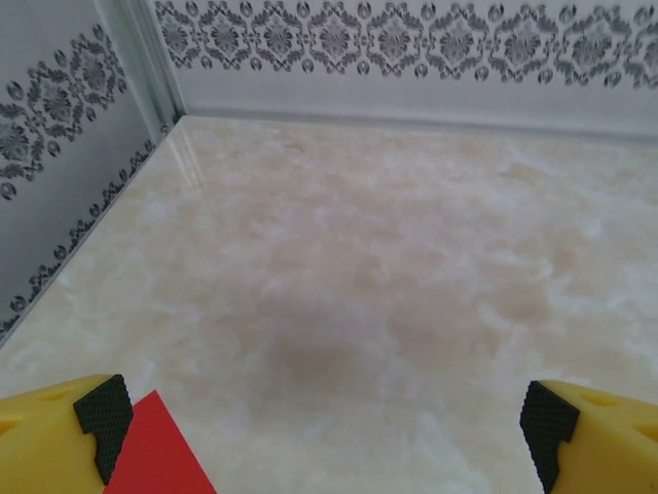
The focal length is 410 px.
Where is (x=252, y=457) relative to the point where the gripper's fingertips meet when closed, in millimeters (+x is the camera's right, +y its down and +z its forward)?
(-40, 82, 133)

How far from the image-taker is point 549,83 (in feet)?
1.296

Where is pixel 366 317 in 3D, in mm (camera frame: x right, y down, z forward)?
(31, 46, 280)

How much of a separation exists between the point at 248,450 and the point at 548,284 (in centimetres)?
23.0

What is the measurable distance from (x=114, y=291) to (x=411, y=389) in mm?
230

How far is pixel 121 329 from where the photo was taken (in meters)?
0.287

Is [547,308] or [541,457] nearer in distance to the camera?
[541,457]

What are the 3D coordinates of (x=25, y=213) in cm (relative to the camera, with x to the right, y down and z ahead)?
(-25.5, -3.2, 34.3)

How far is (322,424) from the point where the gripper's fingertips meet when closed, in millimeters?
157

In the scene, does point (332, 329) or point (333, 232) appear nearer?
point (332, 329)

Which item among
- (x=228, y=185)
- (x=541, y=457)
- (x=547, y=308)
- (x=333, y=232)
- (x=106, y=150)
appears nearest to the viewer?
(x=541, y=457)

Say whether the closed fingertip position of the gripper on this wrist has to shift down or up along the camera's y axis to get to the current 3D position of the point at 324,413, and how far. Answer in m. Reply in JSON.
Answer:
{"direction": "down", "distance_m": 0.062}

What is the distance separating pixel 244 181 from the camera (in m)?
0.386

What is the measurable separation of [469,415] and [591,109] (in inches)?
13.60

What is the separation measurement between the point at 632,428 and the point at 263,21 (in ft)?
1.467

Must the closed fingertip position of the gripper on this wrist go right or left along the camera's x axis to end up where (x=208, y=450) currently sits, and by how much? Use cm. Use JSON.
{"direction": "left", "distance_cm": 6.6}

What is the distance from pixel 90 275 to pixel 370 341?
22.8 centimetres

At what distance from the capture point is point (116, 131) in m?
0.439

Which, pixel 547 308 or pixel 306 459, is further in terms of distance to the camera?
pixel 547 308

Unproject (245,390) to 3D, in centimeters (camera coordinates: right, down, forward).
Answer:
(-4.8, 8.7, 25.2)

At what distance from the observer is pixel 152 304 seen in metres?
0.300

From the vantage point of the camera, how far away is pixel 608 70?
37.4 centimetres

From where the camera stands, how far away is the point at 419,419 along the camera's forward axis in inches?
9.20

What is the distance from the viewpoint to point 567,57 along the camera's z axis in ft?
1.225

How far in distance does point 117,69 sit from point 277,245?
0.284 metres

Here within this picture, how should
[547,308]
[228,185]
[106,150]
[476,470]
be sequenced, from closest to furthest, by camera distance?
[476,470]
[547,308]
[228,185]
[106,150]

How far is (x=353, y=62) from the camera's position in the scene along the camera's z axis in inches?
16.64
